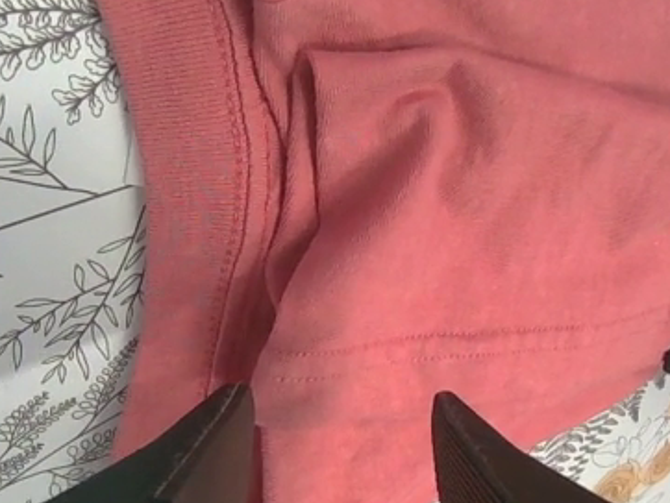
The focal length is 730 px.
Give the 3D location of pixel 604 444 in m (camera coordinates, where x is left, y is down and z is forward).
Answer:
(-0.119, 0.085, 0.312)

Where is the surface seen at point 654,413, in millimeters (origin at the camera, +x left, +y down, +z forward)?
(-147, 74, 326)

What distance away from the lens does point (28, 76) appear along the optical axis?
0.134 meters

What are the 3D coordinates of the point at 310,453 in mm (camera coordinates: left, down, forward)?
(6, 51, 177)

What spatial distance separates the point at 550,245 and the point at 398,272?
0.054 m

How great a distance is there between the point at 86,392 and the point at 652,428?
269 mm

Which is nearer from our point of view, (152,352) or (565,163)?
(152,352)

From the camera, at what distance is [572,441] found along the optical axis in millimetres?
296

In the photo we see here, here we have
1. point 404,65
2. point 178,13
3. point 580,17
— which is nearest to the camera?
point 178,13

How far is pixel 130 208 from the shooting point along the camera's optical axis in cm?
15.5

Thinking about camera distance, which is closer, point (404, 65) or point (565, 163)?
point (404, 65)

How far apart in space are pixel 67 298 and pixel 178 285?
2.4 centimetres

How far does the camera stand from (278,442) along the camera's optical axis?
0.172 m

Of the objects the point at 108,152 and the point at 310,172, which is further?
the point at 310,172

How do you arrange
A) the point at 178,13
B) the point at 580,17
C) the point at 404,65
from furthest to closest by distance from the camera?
1. the point at 580,17
2. the point at 404,65
3. the point at 178,13

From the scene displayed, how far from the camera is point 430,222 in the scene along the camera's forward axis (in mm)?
177

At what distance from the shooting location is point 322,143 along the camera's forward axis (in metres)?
0.163

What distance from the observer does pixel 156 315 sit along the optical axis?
0.165m

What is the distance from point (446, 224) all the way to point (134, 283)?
76 mm

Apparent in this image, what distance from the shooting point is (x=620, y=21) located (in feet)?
0.655

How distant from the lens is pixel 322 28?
0.154 meters

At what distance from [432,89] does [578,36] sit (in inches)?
1.98
